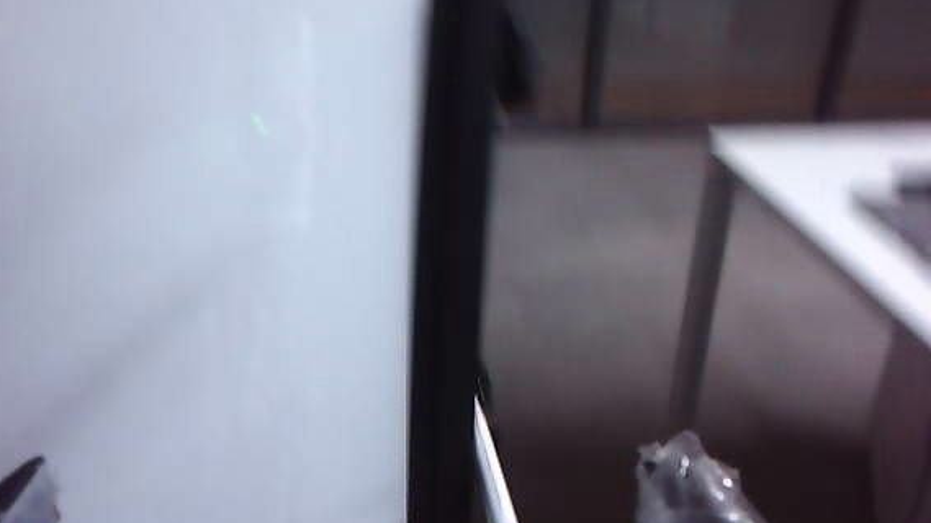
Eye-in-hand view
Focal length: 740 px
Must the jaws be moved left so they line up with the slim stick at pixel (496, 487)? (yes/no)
no

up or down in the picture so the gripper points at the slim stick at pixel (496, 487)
down

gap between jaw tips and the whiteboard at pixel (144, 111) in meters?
0.290

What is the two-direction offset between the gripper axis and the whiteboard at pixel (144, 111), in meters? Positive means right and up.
[-0.125, -0.076]

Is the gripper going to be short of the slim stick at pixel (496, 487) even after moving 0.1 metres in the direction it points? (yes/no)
yes

